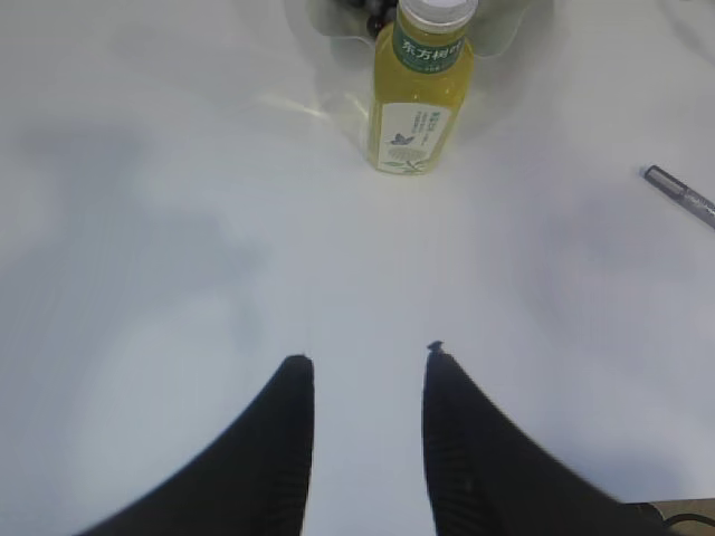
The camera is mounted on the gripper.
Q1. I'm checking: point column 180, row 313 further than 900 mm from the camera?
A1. No

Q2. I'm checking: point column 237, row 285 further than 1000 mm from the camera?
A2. No

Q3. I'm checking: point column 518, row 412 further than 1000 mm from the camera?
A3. No

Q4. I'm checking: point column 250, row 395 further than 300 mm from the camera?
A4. Yes

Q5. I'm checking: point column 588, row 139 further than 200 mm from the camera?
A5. Yes

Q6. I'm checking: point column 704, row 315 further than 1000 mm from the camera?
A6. No

